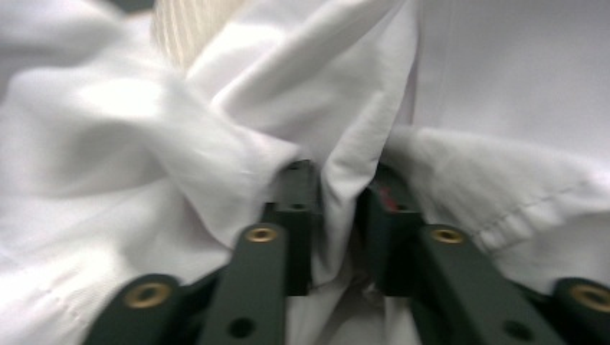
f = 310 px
Q: Estimate the distance from the camera to point column 177, row 122.
[A] 7.0 in [B] 18.0 in [C] 4.4 in [D] 11.3 in
A: C
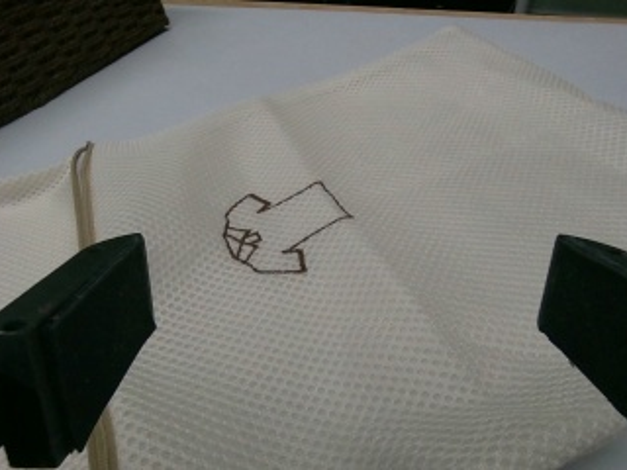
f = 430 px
Q: Estimate the distance from the camera to point column 28, row 433.
[A] 1.2 in [B] 2.4 in
A: B
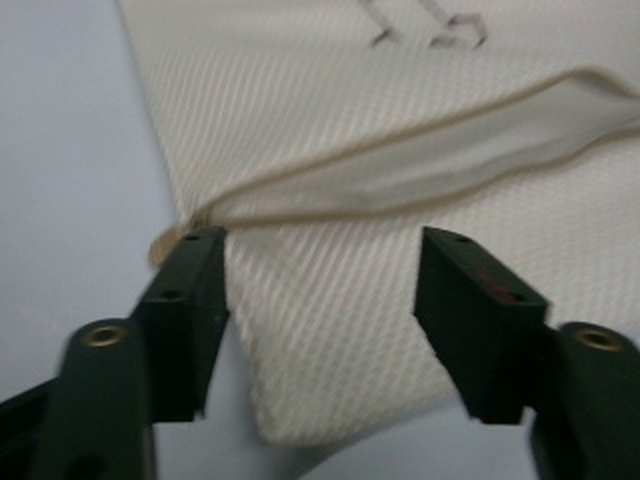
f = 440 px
Q: Estimate the distance from the camera to point column 577, row 269.
[A] 3.3 in [B] 11.3 in [C] 6.1 in
A: C
